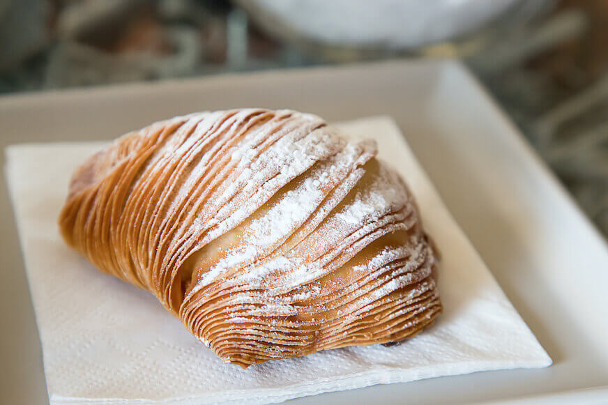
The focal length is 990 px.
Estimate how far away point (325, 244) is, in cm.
26.0
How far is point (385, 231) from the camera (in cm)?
26.7
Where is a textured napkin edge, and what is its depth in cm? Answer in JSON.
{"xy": [315, 387], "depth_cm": 25.7}
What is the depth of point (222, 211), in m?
0.262
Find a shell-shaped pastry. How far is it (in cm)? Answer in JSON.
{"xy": [257, 231], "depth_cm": 26.0}
